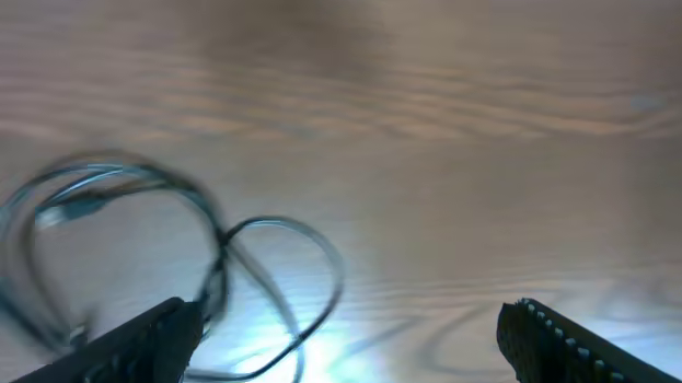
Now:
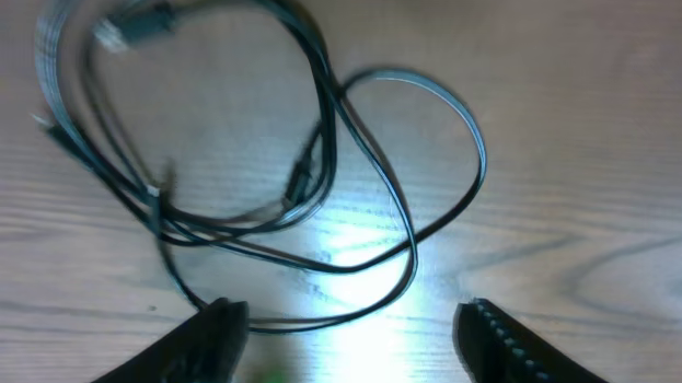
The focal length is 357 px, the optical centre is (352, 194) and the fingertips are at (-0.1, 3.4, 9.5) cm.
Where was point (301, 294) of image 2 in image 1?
out of view
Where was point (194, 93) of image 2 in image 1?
[115, 249]
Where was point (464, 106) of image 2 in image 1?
[321, 237]
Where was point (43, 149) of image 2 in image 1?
out of view
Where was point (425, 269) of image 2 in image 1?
[313, 363]
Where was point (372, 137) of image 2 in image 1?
[258, 264]
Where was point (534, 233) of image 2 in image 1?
[389, 320]
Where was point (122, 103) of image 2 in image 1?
[54, 264]
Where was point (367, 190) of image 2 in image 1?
[257, 306]
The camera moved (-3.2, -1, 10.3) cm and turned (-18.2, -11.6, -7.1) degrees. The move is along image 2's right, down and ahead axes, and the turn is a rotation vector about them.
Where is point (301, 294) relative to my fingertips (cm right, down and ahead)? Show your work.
Match in image 1: out of view, so can't triangulate
Estimated depth ≈ 27.1 cm
Right of the camera = (x - centre x) * depth / focal length = (301 - 352) * 27.1 / 357 = -3.9 cm
Down from the camera = (y - centre y) * depth / focal length = (294 - 194) * 27.1 / 357 = 7.6 cm
Offset = (right, down, depth) - fingertips = (-3.9, 7.6, 27.1) - (-0.1, 3.4, 9.5) = (-3.8, 4.2, 17.6) cm
Would closing now pinch that exact spot? no
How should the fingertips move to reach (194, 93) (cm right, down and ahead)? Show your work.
Match in image 1: (115, 249)
Lens distortion: small, but the parallax is too slight for a reliable depth
Estimated depth ≈ 21.5 cm
Right of the camera = (x - centre x) * depth / focal length = (194 - 352) * 21.5 / 357 = -9.5 cm
Down from the camera = (y - centre y) * depth / focal length = (93 - 194) * 21.5 / 357 = -6.1 cm
Offset = (right, down, depth) - fingertips = (-9.5, -6.1, 21.5) - (-0.1, 3.4, 9.5) = (-9.4, -9.5, 12.0) cm
Would closing now pinch that exact spot? no
